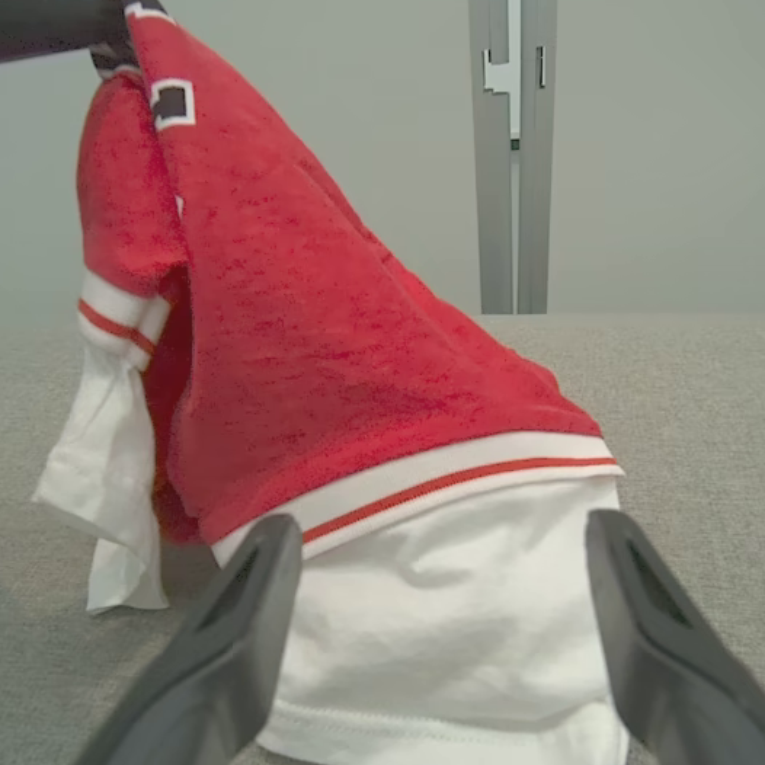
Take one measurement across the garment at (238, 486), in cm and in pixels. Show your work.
Real size ≈ 15.4 cm
Opposite edges: (126, 603), (428, 288)
Apparent size = √((428 − 126)² + (603 − 288)²) = 436 px
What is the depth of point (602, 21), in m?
0.64
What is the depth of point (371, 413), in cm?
21.2
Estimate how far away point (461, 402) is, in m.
0.21
